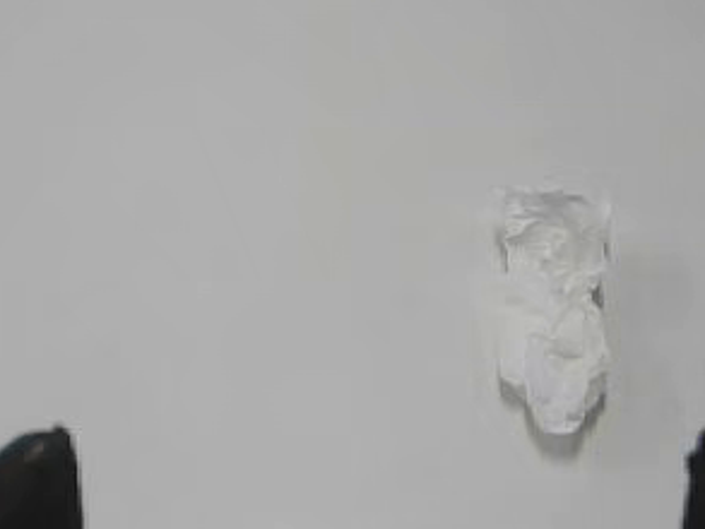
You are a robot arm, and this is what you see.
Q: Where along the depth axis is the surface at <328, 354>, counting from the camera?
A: 43.0 centimetres
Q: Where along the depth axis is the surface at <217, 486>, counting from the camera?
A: 39.5 centimetres
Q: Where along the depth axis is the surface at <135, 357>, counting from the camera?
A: 42.9 centimetres
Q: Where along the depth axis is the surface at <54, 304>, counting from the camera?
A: 44.4 centimetres
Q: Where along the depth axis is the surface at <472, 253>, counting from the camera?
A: 46.3 centimetres
